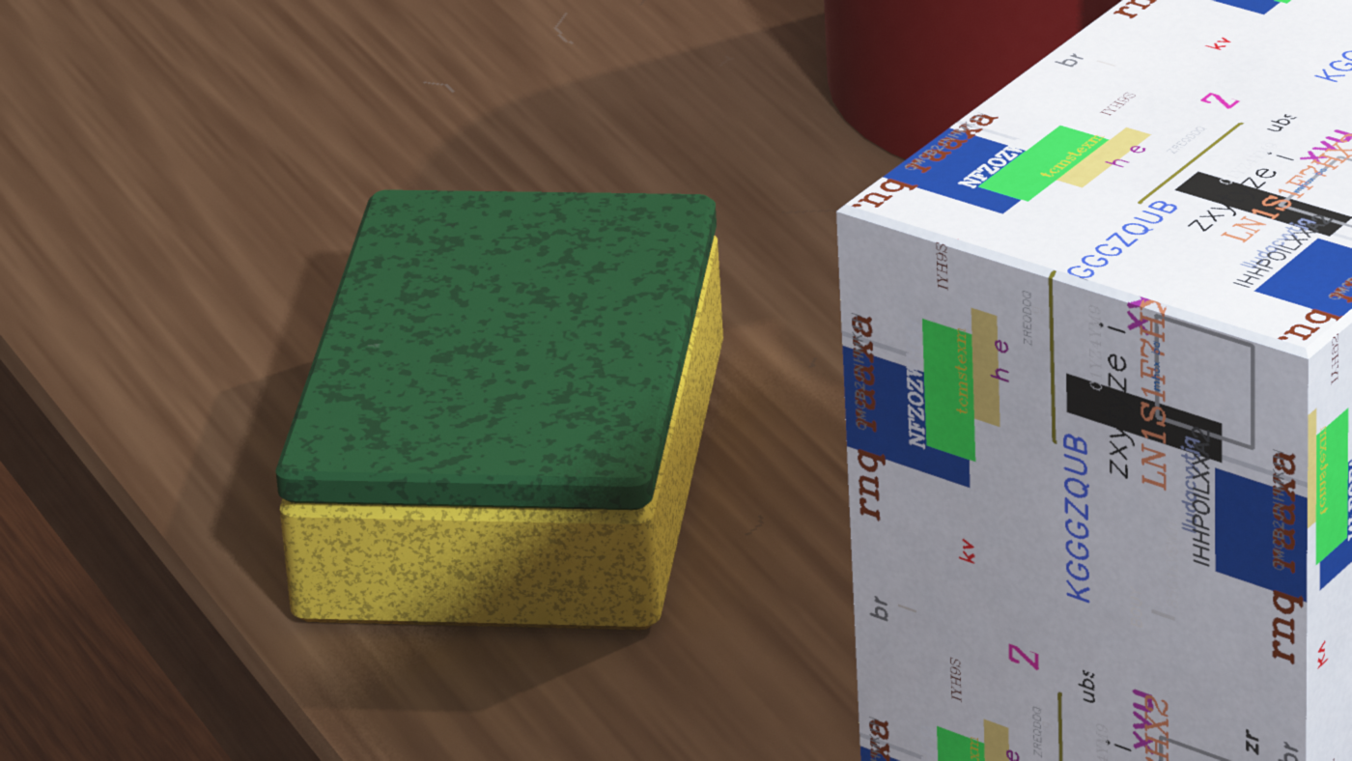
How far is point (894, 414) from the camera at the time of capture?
26.21 inches

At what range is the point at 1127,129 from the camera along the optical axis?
66.8cm

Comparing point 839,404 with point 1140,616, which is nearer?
point 1140,616

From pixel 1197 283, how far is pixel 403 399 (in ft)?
0.917

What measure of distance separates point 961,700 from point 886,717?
0.013 metres

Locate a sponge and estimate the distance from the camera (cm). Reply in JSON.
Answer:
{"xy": [504, 410], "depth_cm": 89.1}

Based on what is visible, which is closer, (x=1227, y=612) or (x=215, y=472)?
(x=1227, y=612)

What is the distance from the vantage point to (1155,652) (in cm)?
65.7

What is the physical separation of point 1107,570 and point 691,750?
0.211 meters

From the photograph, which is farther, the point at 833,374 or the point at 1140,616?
the point at 833,374

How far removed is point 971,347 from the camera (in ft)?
2.142

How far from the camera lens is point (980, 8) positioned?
98.7cm

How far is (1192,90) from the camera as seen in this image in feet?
2.216

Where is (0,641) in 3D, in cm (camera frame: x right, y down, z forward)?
(-24.8, 9.6, 205.5)

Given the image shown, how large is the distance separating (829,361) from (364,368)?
9.2 cm

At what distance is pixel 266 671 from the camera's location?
0.884 m

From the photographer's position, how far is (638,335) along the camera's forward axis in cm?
90.9

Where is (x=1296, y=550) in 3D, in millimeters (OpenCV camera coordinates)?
(71, 19, 636)
